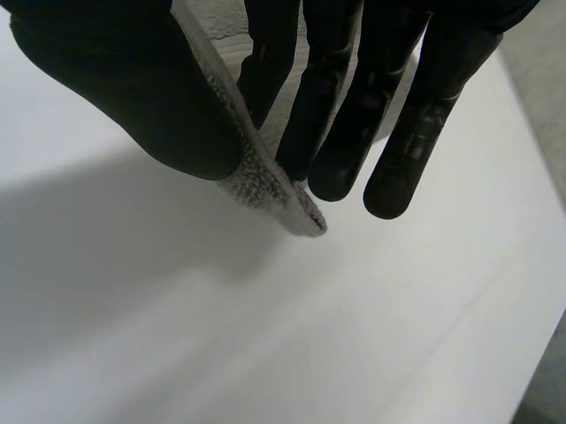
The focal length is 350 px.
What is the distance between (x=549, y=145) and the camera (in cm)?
57.9

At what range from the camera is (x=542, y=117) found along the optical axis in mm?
574

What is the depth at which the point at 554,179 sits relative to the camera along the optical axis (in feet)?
1.928

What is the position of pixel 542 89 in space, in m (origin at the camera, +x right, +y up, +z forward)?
(0.427, 0.195, 0.561)

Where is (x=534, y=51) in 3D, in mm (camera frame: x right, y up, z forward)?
(409, 253, 554)

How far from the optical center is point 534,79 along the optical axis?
0.565 m

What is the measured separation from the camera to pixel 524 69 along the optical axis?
56.9 centimetres

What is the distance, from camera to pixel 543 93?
0.562 m

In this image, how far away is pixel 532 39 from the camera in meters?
0.551

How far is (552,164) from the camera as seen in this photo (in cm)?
58.4

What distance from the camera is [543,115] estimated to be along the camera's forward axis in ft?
1.874
